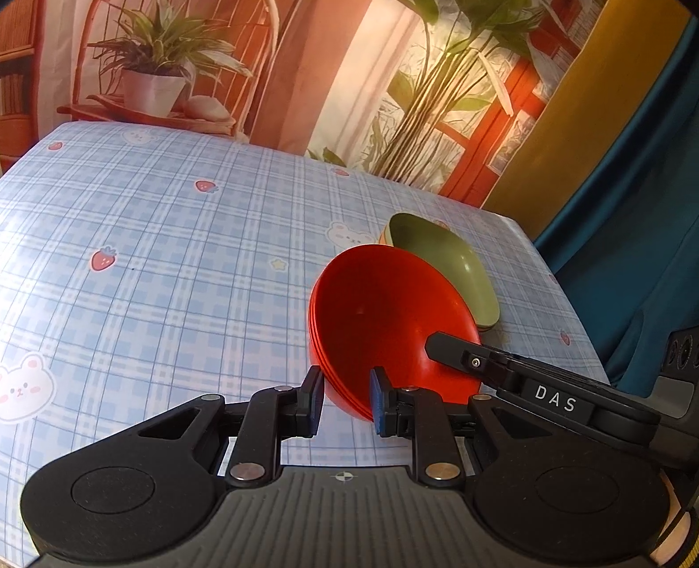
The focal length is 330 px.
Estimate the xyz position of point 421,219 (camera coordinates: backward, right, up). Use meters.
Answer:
(-0.387, 0.086, 0.077)

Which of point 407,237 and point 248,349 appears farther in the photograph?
point 407,237

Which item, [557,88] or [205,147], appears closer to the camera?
[205,147]

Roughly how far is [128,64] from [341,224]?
51.7 centimetres

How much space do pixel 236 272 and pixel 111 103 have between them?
0.531 m

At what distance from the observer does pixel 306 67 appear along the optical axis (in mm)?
479

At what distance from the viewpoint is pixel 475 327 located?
0.198 metres

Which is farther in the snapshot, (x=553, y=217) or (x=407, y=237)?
(x=553, y=217)

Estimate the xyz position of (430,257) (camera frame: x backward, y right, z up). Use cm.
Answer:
(-40.4, 10.0, 3.3)

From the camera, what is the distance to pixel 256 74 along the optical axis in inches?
18.80

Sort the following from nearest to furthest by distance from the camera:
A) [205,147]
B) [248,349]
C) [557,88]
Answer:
1. [248,349]
2. [205,147]
3. [557,88]

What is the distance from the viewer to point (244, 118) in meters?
0.543

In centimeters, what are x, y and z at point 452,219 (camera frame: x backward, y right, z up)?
(-55.1, 17.8, 11.2)

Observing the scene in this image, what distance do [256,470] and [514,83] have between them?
2.249 feet

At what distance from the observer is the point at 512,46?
0.431 metres

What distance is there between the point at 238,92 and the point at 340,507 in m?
0.623

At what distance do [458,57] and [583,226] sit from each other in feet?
1.690

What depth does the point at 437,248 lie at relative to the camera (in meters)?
0.404

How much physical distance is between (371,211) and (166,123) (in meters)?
0.428

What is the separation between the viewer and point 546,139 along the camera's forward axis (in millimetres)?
637

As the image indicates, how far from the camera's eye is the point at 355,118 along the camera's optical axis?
0.556 m

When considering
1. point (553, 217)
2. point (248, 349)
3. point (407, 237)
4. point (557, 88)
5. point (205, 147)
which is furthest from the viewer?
point (553, 217)

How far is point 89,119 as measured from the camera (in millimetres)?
470
